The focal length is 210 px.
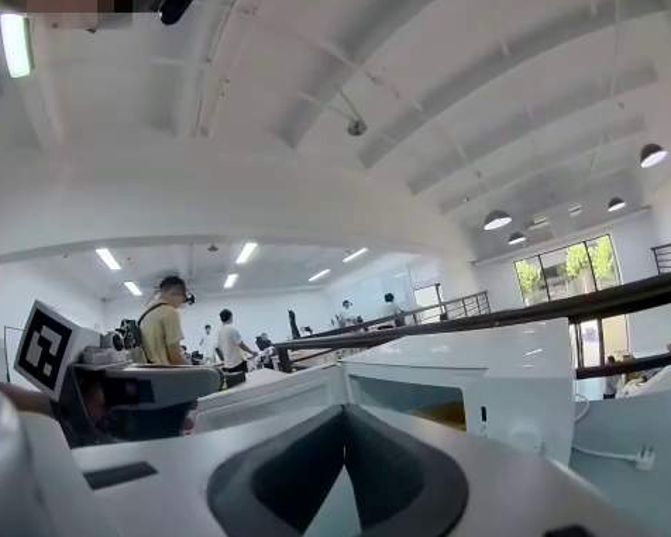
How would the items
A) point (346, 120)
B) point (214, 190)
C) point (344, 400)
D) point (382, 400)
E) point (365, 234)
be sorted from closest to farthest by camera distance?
point (344, 400)
point (382, 400)
point (214, 190)
point (346, 120)
point (365, 234)

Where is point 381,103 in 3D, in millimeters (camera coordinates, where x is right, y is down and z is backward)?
(592, -2286, -2576)

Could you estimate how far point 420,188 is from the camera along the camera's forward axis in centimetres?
427.6

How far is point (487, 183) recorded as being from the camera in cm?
397.5

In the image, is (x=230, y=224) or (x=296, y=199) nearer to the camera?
(x=230, y=224)

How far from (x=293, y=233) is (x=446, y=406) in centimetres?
247.1

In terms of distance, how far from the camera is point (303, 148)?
3.012 meters

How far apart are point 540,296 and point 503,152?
12.235 ft

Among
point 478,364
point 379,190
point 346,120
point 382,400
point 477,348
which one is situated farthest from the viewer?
point 379,190

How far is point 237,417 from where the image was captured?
0.335 metres

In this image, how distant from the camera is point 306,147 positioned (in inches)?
118.50

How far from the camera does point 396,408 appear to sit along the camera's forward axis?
52.0cm

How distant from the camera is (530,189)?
379.2 centimetres

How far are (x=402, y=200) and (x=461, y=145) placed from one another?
5.130 ft

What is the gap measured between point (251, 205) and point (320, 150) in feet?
4.954

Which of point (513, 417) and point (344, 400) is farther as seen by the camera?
point (344, 400)

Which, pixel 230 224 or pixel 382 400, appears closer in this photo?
pixel 382 400

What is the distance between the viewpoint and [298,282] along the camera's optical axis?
5765 millimetres

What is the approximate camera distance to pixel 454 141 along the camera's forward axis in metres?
3.215

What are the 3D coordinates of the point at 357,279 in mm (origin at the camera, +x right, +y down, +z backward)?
(592, 300, -5744)

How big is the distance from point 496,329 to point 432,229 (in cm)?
488.4

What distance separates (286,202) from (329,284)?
3.484 m

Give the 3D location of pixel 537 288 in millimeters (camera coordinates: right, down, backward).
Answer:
(5244, 331, -4208)
